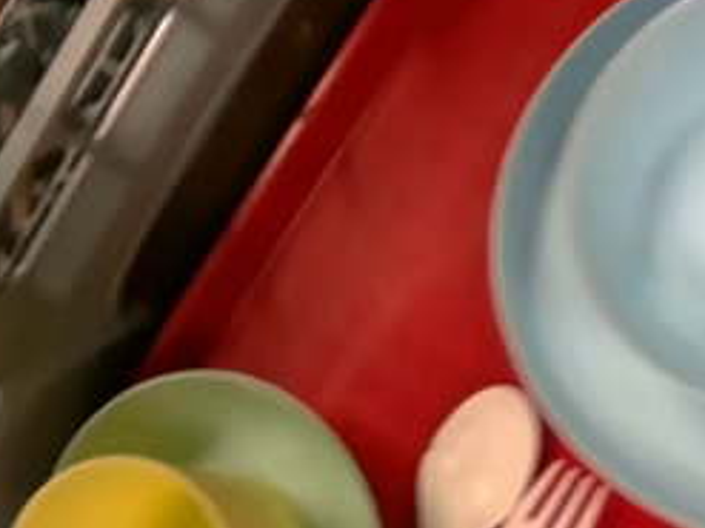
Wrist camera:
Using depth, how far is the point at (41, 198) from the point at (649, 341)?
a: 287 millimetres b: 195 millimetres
b

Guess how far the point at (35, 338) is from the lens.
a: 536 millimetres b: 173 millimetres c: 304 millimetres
c

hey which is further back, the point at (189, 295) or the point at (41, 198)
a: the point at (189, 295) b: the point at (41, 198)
a

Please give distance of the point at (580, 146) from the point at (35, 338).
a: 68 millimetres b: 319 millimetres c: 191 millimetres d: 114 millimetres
c

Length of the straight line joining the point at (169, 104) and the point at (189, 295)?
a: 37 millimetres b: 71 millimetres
b

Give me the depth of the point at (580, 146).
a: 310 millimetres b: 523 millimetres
a

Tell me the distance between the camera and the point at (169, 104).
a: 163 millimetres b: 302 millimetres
b

